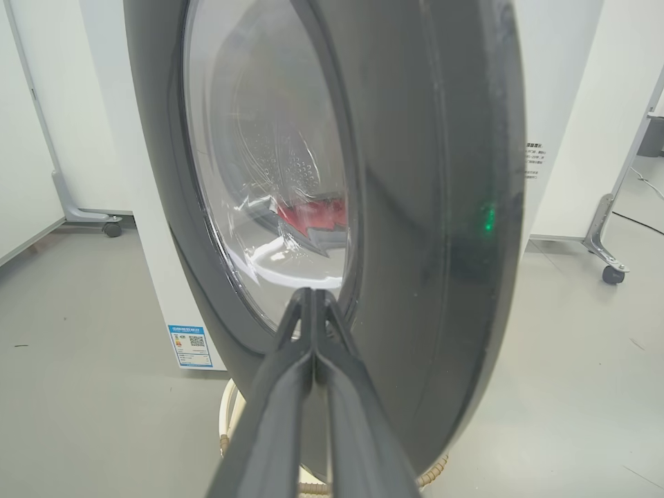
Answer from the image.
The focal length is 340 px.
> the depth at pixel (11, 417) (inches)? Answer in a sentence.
Pixel (11, 417) appears at a camera distance of 21.9 inches.
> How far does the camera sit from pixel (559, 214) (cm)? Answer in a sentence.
Pixel (559, 214) has a depth from the camera of 105.5 centimeters.
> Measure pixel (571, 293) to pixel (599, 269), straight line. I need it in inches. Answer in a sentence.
In the real scene, pixel (571, 293) and pixel (599, 269) are separated by 8.4 inches, point to point.
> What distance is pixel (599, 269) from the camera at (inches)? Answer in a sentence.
The estimated depth of pixel (599, 269) from the camera is 41.4 inches.
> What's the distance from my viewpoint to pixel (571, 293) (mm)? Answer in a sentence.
Along the camera's viewing axis, pixel (571, 293) is 937 millimeters out.
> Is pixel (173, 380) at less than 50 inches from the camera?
Yep.
